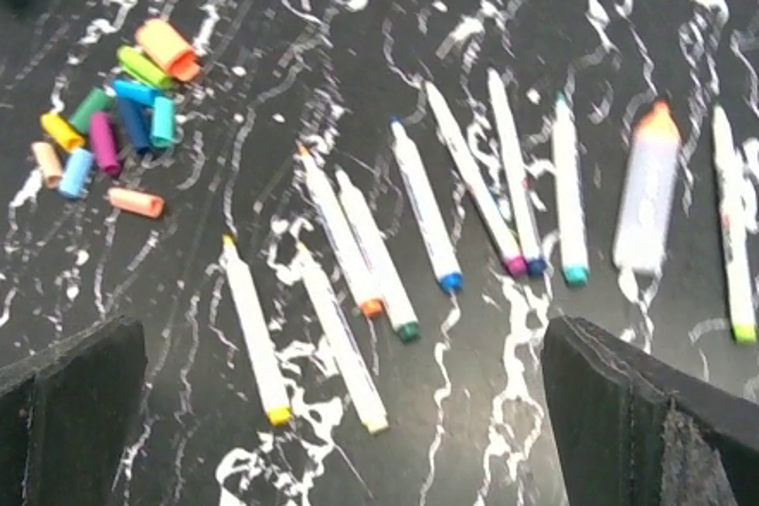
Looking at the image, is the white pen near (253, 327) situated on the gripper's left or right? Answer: left
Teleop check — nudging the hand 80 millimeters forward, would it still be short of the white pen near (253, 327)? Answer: Yes
